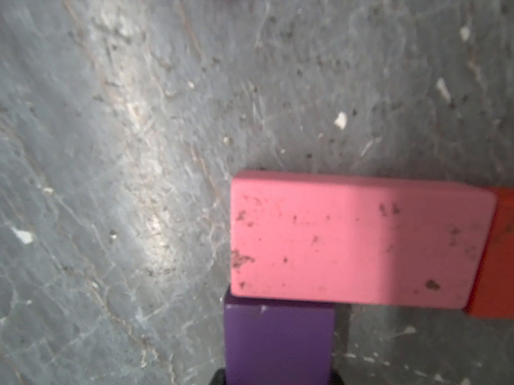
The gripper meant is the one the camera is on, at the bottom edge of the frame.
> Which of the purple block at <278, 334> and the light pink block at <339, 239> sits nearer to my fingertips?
the purple block
